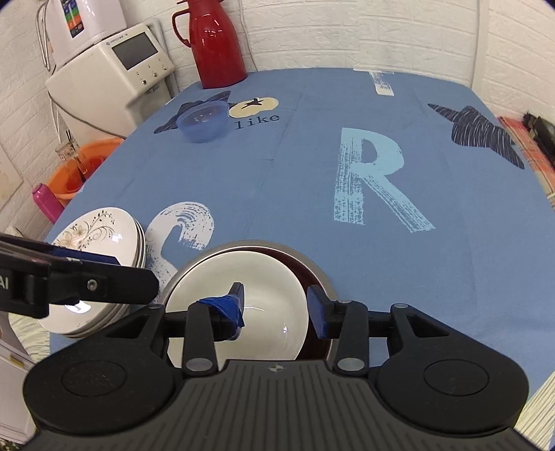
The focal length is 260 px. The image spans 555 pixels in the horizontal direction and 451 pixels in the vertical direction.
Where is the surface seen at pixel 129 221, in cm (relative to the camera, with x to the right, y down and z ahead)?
(-17.9, -0.6, 27.8)

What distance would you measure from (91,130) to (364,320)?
3.398 ft

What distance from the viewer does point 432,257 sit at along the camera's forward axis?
232 mm

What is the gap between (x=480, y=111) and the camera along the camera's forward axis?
418 millimetres

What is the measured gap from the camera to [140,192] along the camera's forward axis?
37.8cm

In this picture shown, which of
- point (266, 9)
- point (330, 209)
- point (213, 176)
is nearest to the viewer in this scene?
point (330, 209)

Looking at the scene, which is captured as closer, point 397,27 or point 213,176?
point 213,176

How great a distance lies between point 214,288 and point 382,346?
141mm

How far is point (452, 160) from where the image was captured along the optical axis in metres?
0.32

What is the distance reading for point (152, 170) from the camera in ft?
1.36

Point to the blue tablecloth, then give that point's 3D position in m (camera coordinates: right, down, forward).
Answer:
[295,173], at (0.024, -0.070, 0.342)

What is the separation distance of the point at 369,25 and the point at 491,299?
70.3 cm

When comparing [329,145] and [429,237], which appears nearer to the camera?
[429,237]

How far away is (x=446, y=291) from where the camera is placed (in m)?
0.20

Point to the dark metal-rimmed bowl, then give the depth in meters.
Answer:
(314, 274), 0.185 meters

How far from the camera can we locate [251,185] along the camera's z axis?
341 mm

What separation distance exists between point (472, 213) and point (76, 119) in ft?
3.77

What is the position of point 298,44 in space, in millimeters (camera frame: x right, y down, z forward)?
(61, -527, 615)

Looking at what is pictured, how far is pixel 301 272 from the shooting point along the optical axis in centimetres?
19.1
